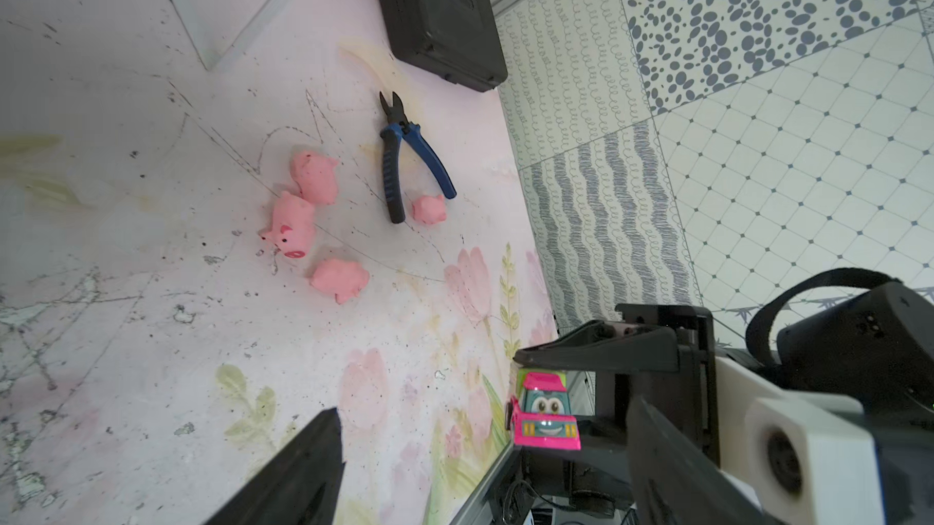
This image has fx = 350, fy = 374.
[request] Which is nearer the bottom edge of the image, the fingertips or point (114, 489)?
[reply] point (114, 489)
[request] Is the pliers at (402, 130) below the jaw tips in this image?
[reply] no
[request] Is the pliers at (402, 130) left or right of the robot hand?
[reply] left
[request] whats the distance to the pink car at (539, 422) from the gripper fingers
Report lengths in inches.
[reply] 3 inches
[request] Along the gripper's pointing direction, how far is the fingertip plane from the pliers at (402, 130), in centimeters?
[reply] 37 centimeters
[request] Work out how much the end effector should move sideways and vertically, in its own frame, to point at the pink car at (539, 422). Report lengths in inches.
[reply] right by 1 inch, down by 2 inches
